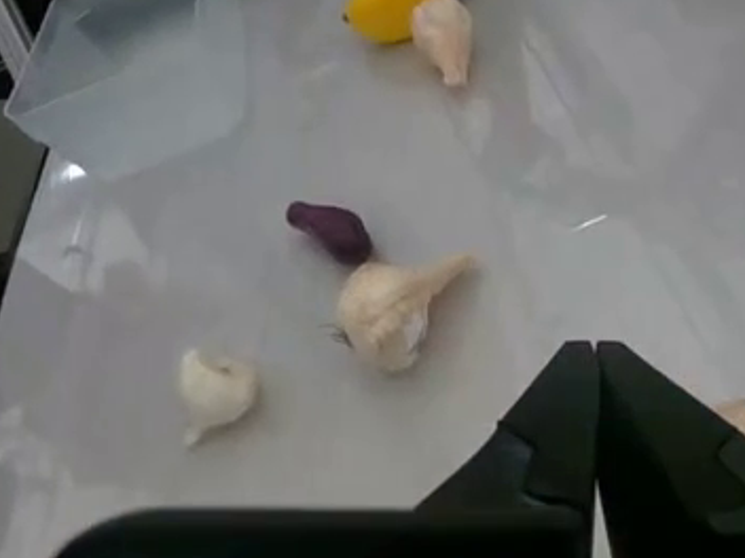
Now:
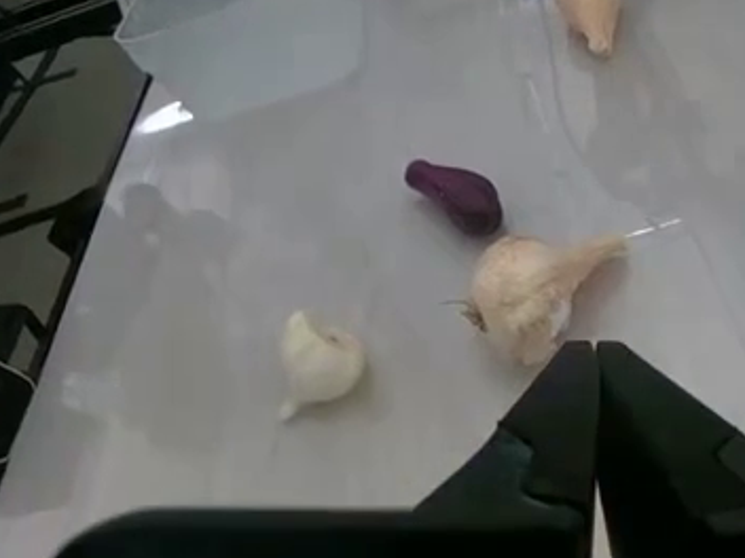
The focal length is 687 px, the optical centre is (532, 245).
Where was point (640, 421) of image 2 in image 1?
on the gripper
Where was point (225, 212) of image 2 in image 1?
[129, 264]
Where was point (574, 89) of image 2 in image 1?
[437, 121]
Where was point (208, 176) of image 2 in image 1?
[112, 232]
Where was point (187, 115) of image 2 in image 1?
[87, 174]
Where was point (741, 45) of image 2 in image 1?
[577, 68]
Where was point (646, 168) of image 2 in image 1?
[496, 187]
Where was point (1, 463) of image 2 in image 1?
out of view
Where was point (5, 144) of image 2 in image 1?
out of view
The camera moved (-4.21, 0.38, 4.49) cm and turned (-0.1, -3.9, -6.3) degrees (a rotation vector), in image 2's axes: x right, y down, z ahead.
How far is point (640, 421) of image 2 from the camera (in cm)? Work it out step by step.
Match in image 1: it moves with the camera, so can't triangulate
Estimated depth ≈ 7.6 cm
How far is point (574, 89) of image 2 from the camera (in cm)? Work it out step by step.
Match in image 1: (437, 121)
Lens distortion: small
With the camera's turn undone = (437, 121) rotated by (0.1, 3.9, 6.3) degrees = (498, 113)
Parallax in x = 498 − 574 = -76 px
Pixels from centre = 498 − 532 = -34 px
Depth = (focal length × move right − pixels from centre × move ahead) ÷ parallax = (687 × (-4.21) − (-34) × 4.49) ÷ (-76) = (-2892.27 − (-152.66)) ÷ (-76) = -2739.61 ÷ (-76) = 36.0 cm
